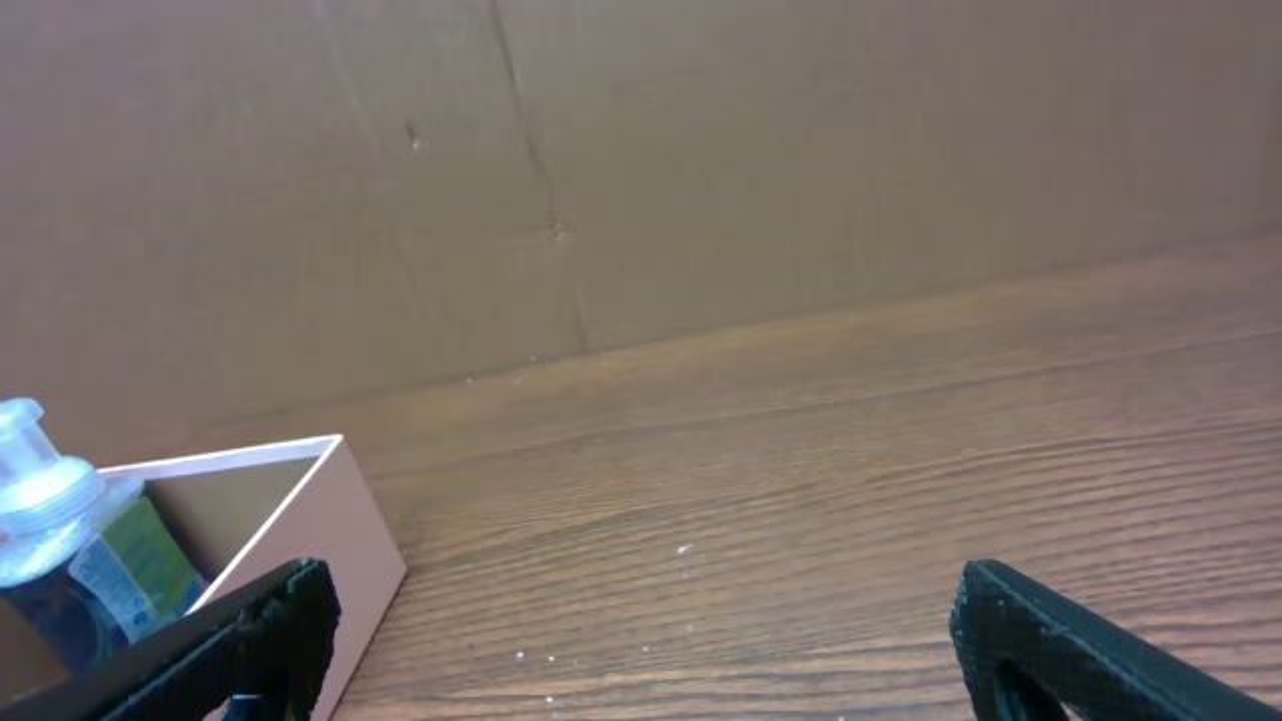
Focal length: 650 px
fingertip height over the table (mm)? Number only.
190

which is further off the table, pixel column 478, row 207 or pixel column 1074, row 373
pixel column 478, row 207

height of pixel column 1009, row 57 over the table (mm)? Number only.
194

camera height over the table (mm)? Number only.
260

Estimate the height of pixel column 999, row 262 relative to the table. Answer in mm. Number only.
23

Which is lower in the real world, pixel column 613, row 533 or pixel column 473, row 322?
pixel column 613, row 533

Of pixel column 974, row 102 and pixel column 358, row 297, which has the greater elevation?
pixel column 974, row 102

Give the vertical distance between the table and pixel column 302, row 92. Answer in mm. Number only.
289

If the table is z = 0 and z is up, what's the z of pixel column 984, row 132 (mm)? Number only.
139

